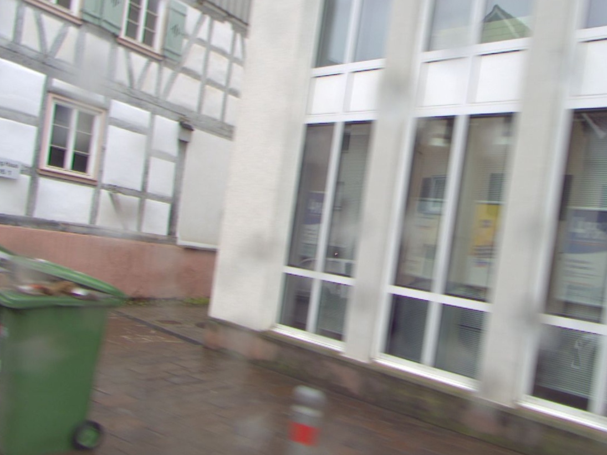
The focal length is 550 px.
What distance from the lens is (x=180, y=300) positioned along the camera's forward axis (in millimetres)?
12802

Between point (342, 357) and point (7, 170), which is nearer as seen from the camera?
point (342, 357)

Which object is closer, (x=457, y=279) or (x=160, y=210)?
(x=457, y=279)

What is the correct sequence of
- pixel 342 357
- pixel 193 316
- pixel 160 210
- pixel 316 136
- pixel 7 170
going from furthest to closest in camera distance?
pixel 160 210 → pixel 193 316 → pixel 7 170 → pixel 316 136 → pixel 342 357

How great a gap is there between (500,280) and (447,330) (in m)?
1.01

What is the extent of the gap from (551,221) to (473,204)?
3.75ft

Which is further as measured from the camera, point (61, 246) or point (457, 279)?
point (61, 246)

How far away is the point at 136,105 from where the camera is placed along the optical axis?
12064 millimetres

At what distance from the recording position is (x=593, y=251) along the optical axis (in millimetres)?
4716

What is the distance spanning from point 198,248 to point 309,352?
7359mm

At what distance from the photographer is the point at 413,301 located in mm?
6228

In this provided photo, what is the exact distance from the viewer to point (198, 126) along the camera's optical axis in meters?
13.1

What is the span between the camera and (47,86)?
10.9 metres

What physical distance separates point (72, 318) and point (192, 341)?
17.1 ft

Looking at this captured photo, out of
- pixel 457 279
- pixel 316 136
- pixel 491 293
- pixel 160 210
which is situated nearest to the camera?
pixel 491 293

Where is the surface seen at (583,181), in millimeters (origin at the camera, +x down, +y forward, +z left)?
(-437, 4947, -2668)

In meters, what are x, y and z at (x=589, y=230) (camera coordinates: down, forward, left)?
(0.01, 4.81, -2.67)

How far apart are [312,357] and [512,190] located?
115 inches

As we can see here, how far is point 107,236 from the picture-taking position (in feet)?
38.6

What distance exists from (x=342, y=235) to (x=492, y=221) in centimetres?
230

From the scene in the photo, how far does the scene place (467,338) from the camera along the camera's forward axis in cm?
563

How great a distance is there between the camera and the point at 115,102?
11731 mm

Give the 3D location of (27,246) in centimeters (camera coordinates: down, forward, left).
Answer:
(36, 1062, 484)
